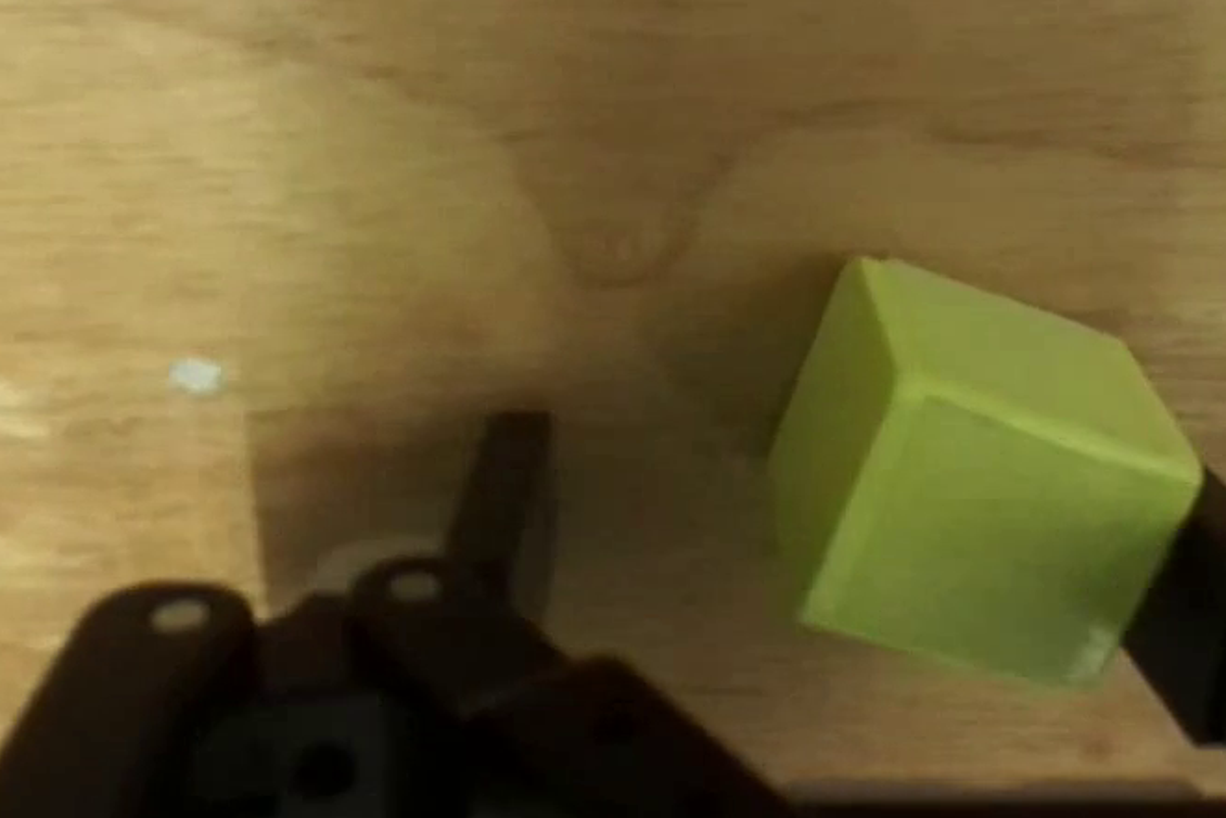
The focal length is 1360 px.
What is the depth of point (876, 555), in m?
0.131
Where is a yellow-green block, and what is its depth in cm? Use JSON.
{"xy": [1002, 496], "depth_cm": 12.9}
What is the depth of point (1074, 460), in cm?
12.8
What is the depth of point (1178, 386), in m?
0.161
